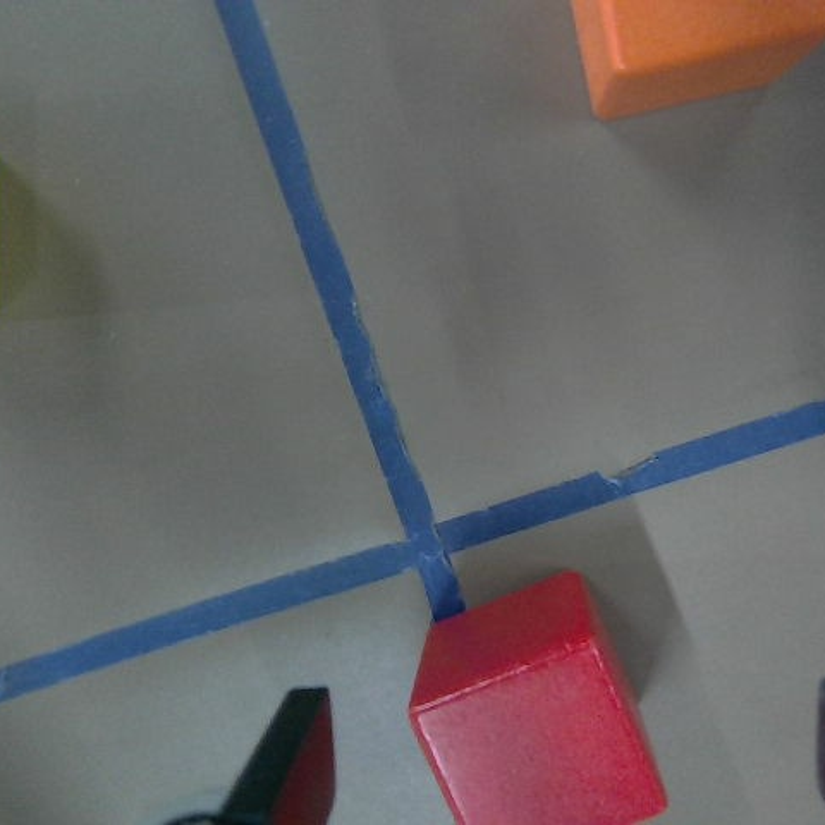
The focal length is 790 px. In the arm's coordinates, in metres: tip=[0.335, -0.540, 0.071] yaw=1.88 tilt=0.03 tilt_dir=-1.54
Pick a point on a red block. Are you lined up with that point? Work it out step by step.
Red block: pixel (525, 708)
Going straight down, the gripper lands at: (566, 654)
Offset right in the image ≈ -0.010 m
Offset up in the image ≈ -0.014 m
Image right, in the arm's axes = (cos(yaw), sin(yaw)) = (cos(1.88), sin(1.88)) = (-0.304, 0.953)
Image up, in the arm's axes = (-sin(yaw), cos(yaw)) = (-0.953, -0.304)
Move = offset right · image right + offset up · image up = -0.010 · (-0.304, 0.953) + (-0.014) · (-0.953, -0.304) = (0.016, -0.005) m
Target = tip + move = (0.335, -0.540) + (0.016, -0.005) = (0.351, -0.545) m
Distance to move = √(0.016² + (-0.005)²) = 0.017 m
Lined up (within 0.02 m)? 0.017 < 0.02, so yes
